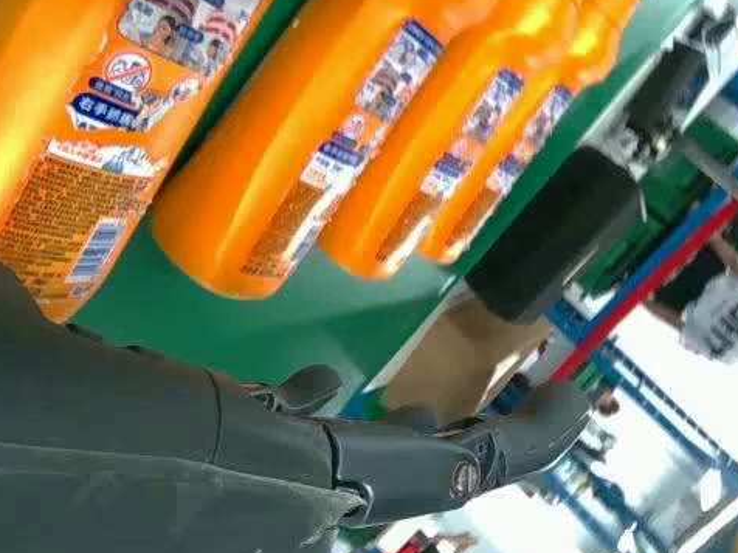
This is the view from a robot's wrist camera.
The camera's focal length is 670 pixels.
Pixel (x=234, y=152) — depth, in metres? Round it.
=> From the viewpoint of this photo, pixel (x=234, y=152) is 0.35 metres away.
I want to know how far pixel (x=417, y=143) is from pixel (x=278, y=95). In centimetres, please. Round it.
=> The real-world distance between pixel (x=417, y=143) and pixel (x=278, y=95) is approximately 13 centimetres.
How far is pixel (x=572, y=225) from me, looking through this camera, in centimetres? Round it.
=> In camera coordinates, pixel (x=572, y=225) has a depth of 88 centimetres.
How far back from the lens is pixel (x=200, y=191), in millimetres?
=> From the lens, pixel (x=200, y=191) is about 362 millimetres away.
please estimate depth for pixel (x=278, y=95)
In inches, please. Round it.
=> Pixel (x=278, y=95) has a depth from the camera of 13 inches.
